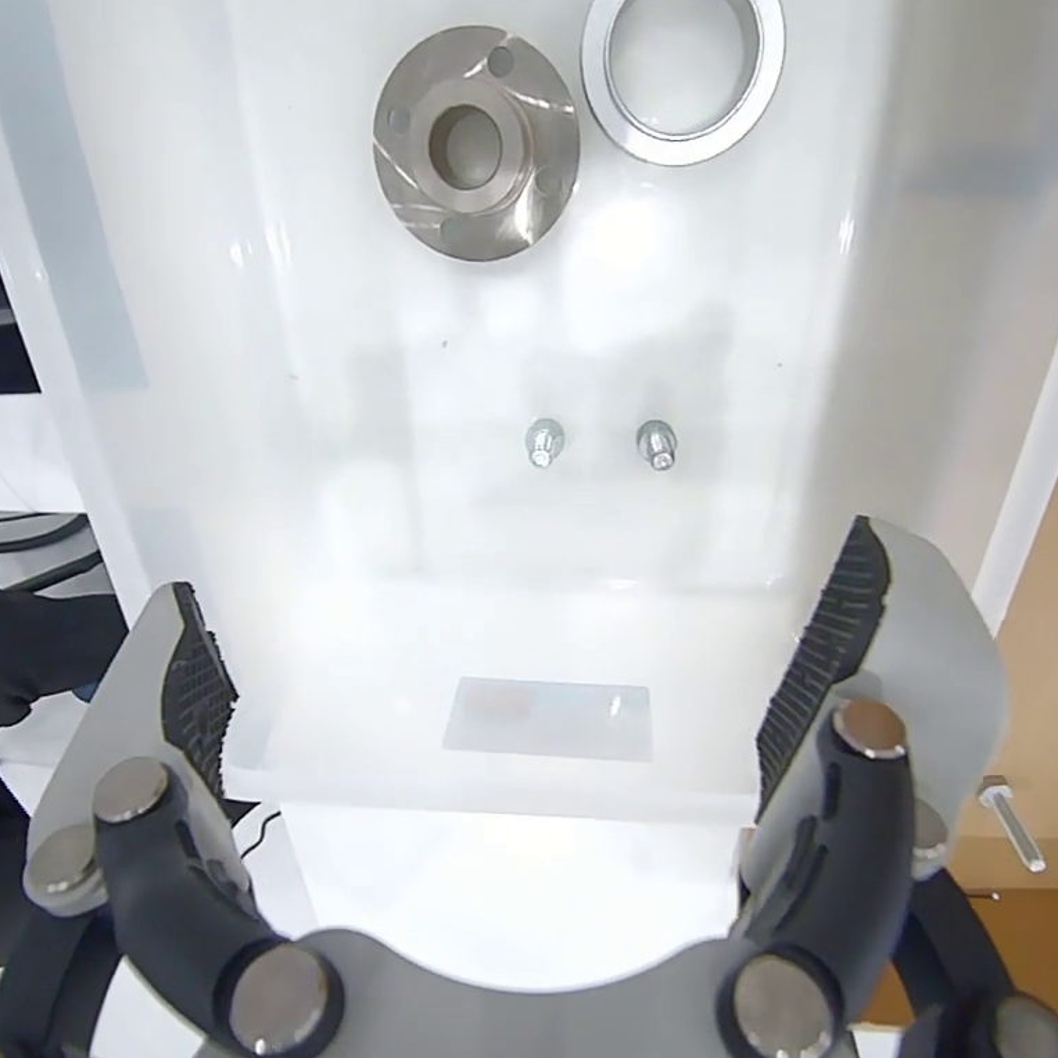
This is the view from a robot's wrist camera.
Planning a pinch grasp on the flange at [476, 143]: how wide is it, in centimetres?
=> 5.4cm.
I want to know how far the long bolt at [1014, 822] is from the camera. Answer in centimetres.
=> 27.2cm.
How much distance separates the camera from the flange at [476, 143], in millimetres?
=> 167mm.
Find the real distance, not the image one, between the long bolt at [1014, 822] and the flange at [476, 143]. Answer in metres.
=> 0.327m.
